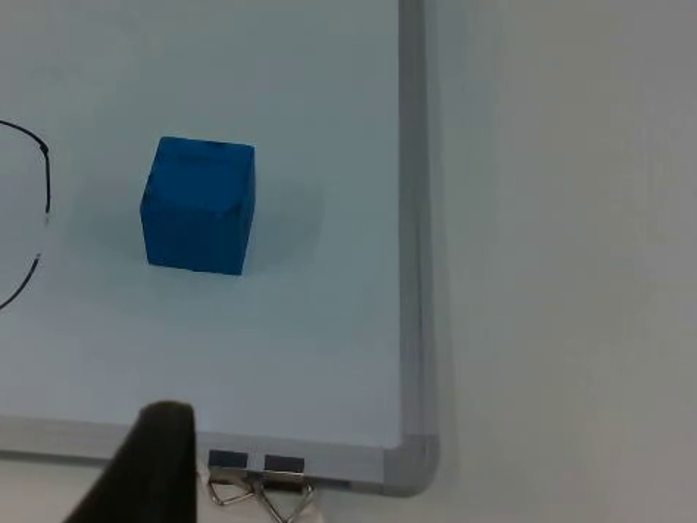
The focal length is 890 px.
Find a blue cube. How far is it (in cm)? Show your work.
Position in the image: (197, 206)
Edges: (190, 269), (204, 142)
Size in pixels = √((204 - 190)² + (269 - 142)²) = 128 px
Physical size ≈ 6.6 cm
Distance from the camera = focal length × physical size / size in pixels = 890 × 6.6 / 128 = 45.9 cm
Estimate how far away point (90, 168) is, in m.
0.518
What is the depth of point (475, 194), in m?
0.498
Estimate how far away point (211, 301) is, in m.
0.453
